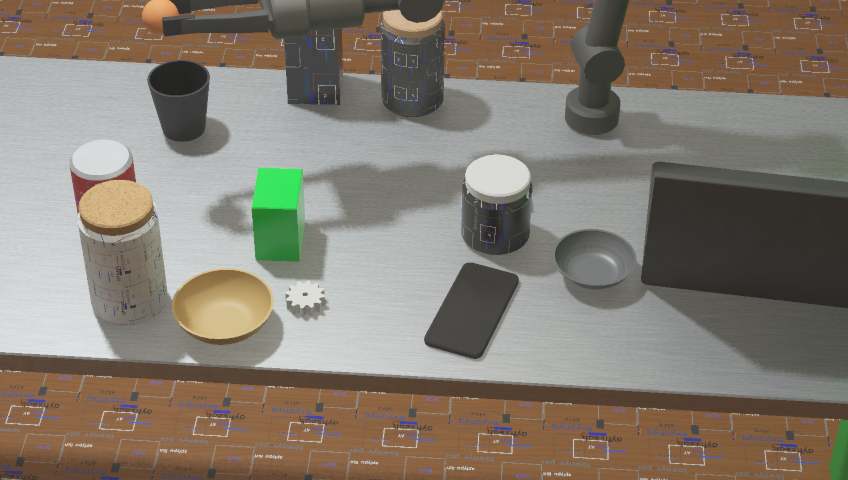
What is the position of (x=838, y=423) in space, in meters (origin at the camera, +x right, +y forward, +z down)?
(0.693, 2.881, 0.307)

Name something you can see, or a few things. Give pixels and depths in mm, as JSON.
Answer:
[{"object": "jar", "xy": [412, 64], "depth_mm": 2201}, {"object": "ball", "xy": [157, 14], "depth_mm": 1987}]

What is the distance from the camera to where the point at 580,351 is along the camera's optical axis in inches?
76.78

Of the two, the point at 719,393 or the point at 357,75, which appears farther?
the point at 357,75

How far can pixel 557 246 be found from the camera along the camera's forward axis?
6.697 ft

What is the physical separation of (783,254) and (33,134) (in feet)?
3.18

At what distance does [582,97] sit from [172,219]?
0.55 meters

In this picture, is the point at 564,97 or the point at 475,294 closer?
the point at 475,294

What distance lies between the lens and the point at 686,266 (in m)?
1.99

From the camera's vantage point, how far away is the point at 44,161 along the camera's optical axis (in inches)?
86.28

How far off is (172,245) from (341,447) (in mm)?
843

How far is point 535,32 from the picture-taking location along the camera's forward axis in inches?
146.04

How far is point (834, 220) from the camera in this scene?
6.148ft

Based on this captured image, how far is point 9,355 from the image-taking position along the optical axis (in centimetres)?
194.1

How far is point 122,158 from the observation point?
2.02 meters

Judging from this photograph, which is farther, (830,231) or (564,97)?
(564,97)

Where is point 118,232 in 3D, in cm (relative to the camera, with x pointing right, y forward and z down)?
(-33.3, 187.7, -0.8)

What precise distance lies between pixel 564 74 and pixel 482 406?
95.6 centimetres
